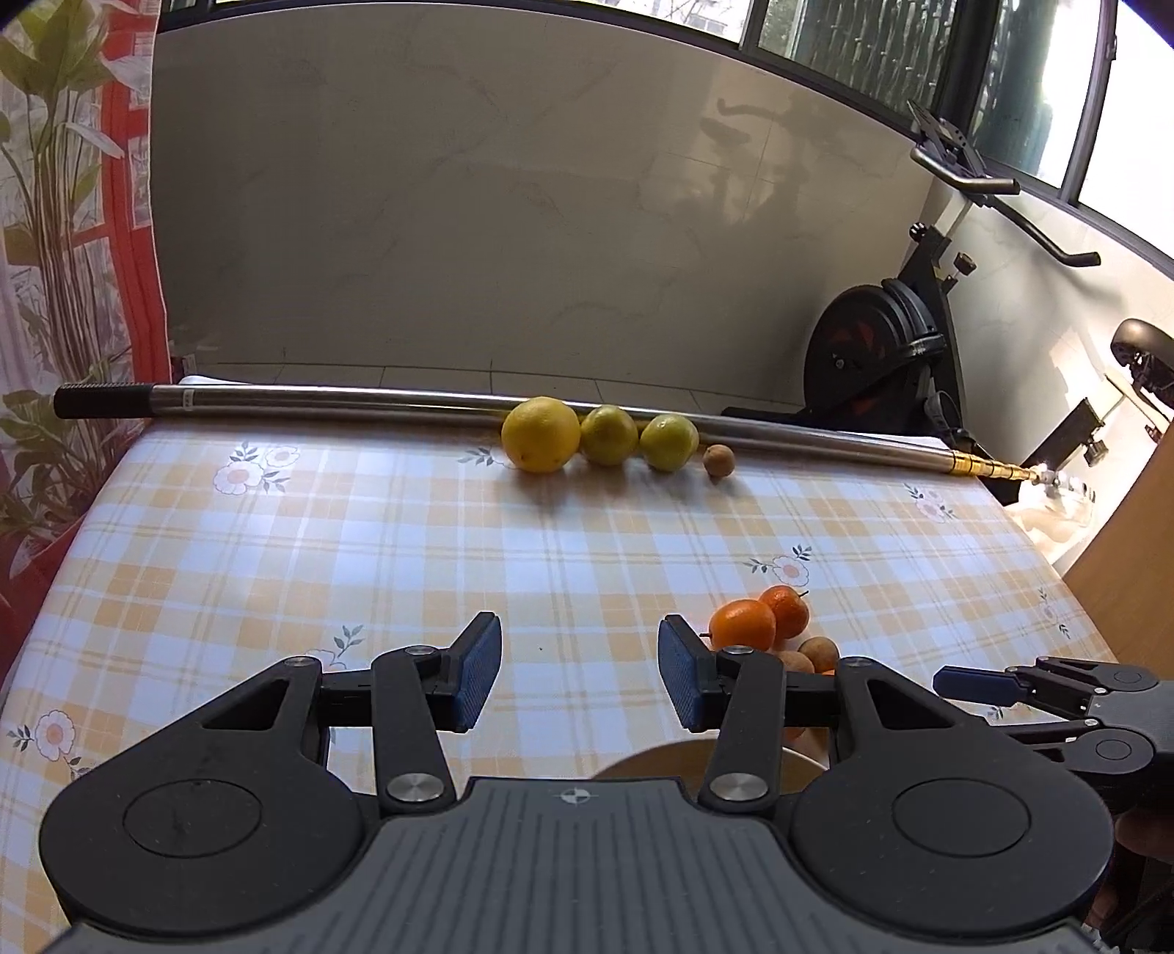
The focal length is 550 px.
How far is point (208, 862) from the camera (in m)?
0.039
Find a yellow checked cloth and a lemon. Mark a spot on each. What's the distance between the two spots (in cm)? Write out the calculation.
Yellow checked cloth: pixel (230, 548), depth: about 29.5 cm
Lemon: pixel (540, 432), depth: about 38.3 cm
Gap across the image: about 20.7 cm
Depth gap = 38.3 - 29.5 = 8.8 cm
Straight-line distance = sqrt(gap across the image^2 + depth gap^2) = sqrt(20.7^2 + 8.8^2) = 22.5 cm
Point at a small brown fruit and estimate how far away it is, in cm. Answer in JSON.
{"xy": [719, 459], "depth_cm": 44.2}
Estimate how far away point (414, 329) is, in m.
1.374
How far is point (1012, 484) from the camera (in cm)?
70.1
